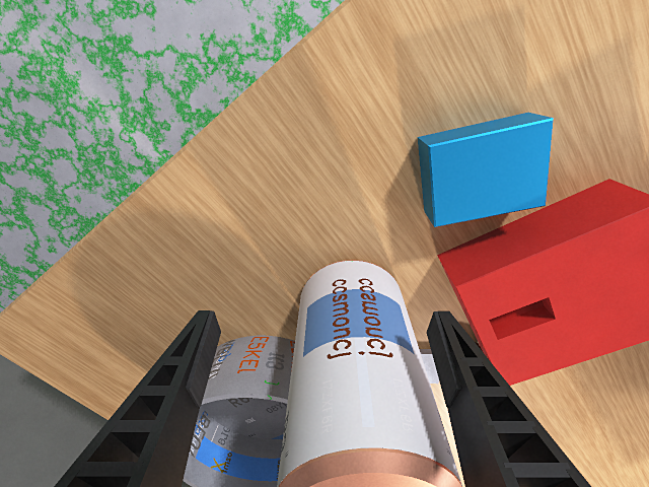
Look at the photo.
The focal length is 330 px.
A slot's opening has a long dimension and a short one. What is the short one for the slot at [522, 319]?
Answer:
1.7 cm.
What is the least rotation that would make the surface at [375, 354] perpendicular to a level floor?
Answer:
0°.
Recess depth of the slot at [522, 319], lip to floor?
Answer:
1.1 cm.
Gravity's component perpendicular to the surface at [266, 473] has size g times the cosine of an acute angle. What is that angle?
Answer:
87°.
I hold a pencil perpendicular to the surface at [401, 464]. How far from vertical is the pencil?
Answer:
45°.
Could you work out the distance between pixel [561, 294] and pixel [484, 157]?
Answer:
8.7 cm.
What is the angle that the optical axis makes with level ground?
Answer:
62°.
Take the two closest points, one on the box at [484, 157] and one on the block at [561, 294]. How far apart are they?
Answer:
1.5 cm.
